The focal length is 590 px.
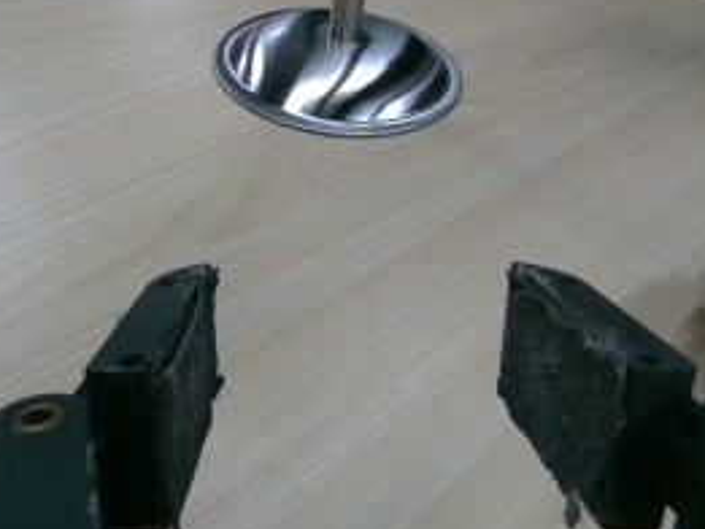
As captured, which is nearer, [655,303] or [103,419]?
[103,419]

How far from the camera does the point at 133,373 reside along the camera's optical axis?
6.7 centimetres

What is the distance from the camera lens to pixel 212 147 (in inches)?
11.28

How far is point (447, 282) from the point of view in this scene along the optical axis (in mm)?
246

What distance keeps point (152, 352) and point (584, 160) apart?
30.0 centimetres

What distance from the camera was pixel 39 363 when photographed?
0.632ft

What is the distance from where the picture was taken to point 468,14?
43.3 cm

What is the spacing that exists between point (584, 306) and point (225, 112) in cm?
25.9

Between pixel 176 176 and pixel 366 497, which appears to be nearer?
pixel 366 497

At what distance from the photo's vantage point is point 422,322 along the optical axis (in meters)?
0.229

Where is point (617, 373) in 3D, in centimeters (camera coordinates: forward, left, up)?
(7.3, -3.2, -1.3)

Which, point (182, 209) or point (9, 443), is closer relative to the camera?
point (9, 443)

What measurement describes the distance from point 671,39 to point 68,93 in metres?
0.423

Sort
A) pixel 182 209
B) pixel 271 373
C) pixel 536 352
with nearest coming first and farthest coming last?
pixel 536 352 → pixel 271 373 → pixel 182 209

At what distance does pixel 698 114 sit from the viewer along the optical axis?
375mm

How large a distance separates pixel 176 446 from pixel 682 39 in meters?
0.503

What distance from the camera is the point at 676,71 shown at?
1.360 feet

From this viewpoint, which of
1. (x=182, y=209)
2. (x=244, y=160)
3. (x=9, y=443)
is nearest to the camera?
(x=9, y=443)

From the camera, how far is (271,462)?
0.596 ft

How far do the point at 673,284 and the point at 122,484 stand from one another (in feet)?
0.850

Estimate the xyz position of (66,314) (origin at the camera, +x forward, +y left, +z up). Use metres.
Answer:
(0.207, 0.105, -0.018)

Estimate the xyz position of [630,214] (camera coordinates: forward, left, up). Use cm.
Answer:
(29.6, -13.5, 2.4)
